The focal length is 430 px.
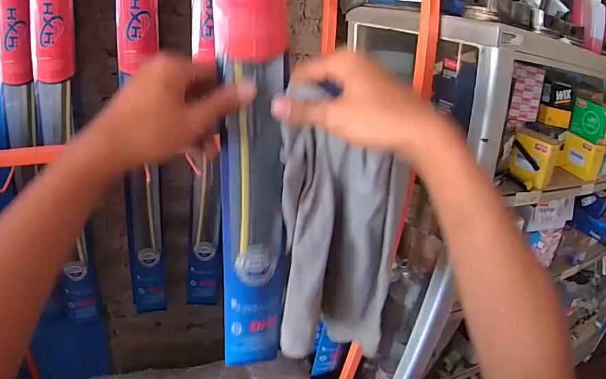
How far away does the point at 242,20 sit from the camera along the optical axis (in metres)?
0.338

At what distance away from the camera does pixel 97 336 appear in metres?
0.886

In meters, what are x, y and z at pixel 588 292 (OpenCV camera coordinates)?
(0.942, 0.318, 1.110)

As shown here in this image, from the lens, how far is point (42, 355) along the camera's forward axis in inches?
31.80

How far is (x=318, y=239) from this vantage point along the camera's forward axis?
0.415 m

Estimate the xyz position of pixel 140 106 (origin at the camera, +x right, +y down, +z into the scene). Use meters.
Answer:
(-0.115, -0.060, 0.285)

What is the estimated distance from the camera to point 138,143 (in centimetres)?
27.7

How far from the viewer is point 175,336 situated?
993 millimetres

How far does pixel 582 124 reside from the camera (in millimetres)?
818

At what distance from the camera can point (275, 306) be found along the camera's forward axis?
0.465 meters

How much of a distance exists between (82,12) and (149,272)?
0.516m

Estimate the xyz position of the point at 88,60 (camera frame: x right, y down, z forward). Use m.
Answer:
(-0.359, -0.224, 0.638)

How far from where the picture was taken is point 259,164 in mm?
395

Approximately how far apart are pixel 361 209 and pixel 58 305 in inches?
26.27
